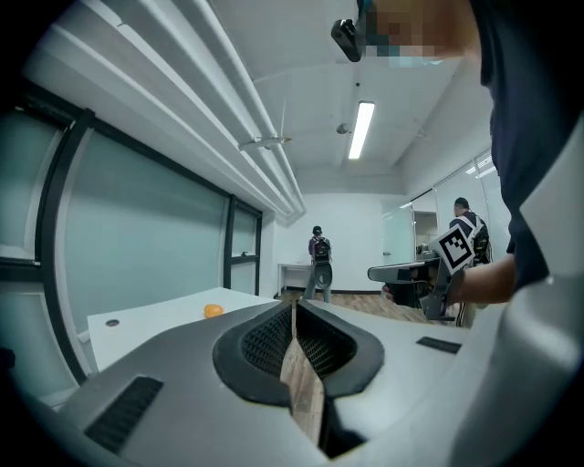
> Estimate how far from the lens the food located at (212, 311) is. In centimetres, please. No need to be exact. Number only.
54
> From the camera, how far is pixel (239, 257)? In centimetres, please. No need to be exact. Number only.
206
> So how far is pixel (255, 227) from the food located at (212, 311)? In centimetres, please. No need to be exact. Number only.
219
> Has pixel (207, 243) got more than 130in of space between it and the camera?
no
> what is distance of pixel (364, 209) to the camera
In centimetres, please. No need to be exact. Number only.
331
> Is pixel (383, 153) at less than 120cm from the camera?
no
